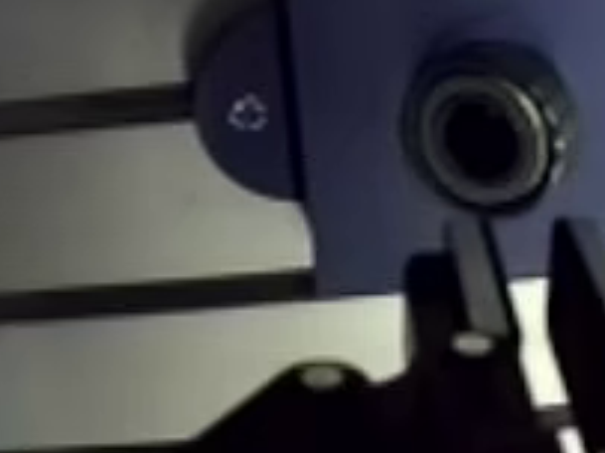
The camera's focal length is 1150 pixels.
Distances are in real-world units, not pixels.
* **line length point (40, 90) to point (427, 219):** 9 centimetres
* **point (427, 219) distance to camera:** 24 centimetres
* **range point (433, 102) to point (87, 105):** 8 centimetres
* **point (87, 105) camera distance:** 26 centimetres
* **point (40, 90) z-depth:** 25 centimetres
